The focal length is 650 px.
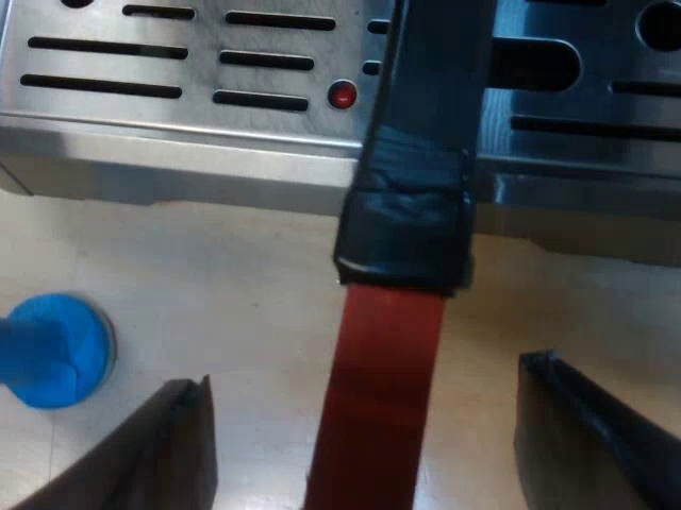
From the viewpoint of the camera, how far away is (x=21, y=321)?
10.46 inches

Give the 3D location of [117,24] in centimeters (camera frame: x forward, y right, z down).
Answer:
(25.2, -8.9, -9.3)

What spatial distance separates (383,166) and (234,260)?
0.181 metres

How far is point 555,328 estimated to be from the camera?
0.273 meters

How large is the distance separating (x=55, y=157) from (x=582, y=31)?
0.201m

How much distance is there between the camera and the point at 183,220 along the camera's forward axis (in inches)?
11.75

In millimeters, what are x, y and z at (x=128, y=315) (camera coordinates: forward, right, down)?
(296, -100, 22)

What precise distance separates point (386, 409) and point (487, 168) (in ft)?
0.442

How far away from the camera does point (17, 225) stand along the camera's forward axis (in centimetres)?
30.7

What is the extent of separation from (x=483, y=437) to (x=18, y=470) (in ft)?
0.673

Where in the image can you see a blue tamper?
(48, 351)

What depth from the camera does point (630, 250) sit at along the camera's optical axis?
0.251 metres

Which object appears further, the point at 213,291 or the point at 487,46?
the point at 213,291

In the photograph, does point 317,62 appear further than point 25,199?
No

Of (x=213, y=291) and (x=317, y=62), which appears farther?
(x=213, y=291)

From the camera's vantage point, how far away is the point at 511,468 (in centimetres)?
26.8

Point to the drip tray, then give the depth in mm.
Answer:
[159,139], 246 mm

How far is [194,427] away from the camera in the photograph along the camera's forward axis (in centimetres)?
10.4

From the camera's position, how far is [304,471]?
0.277 metres
